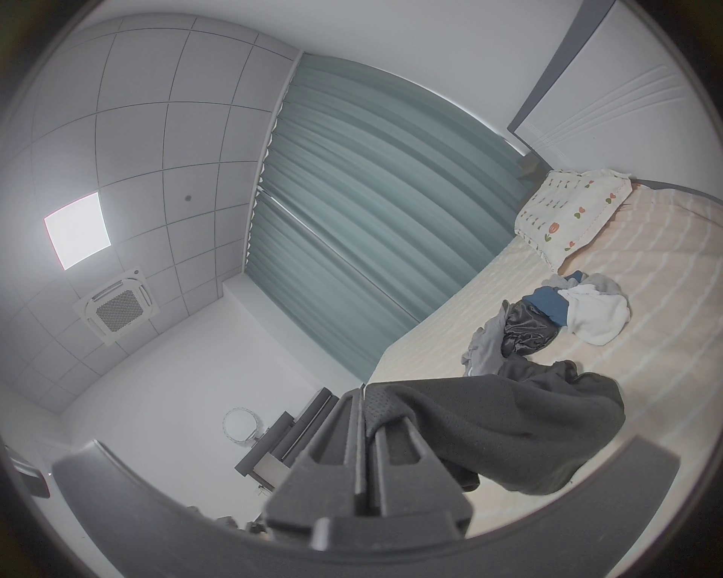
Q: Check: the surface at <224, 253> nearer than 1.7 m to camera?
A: no
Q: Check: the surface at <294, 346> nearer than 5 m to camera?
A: yes
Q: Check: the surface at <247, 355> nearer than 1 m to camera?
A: no
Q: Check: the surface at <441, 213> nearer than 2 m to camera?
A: yes
